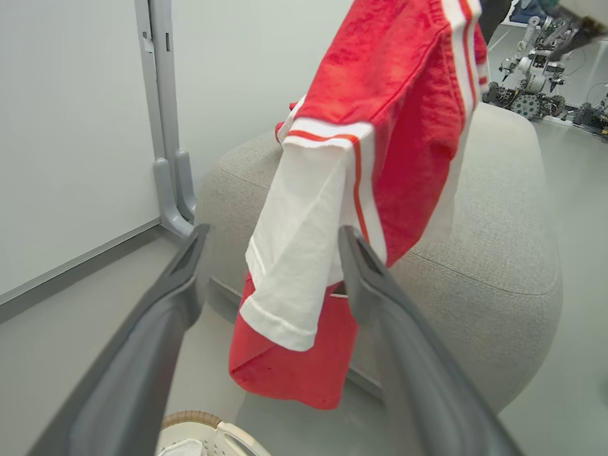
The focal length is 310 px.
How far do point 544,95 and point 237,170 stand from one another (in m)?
3.177

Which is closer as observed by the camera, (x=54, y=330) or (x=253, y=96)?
(x=54, y=330)

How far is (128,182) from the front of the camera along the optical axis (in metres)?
0.648

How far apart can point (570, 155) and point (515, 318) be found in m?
2.296

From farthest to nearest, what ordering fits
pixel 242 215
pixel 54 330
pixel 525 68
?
pixel 525 68, pixel 54 330, pixel 242 215

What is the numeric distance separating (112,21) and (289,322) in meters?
0.628

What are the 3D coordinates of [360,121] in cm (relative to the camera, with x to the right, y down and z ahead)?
(2.6, -5.0, 14.5)

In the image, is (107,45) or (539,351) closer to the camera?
(539,351)

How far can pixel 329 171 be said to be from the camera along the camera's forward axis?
145mm

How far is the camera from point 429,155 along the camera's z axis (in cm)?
16.7

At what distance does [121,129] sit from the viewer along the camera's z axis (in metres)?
0.585

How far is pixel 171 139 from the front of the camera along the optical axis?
0.709m

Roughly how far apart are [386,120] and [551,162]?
7.331 ft

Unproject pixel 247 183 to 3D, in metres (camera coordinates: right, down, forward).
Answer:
(-0.088, -0.070, 0.480)

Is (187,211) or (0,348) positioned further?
(187,211)

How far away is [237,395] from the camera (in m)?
0.524

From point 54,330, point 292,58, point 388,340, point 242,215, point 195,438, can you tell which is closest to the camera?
point 388,340

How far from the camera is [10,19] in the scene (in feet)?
1.199

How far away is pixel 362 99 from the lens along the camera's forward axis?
15.2 centimetres

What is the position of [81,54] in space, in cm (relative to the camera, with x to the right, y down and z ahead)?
(-37.9, -29.8, 46.8)

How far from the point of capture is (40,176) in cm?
48.2

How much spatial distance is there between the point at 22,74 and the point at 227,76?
471 millimetres

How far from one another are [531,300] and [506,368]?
0.086 meters
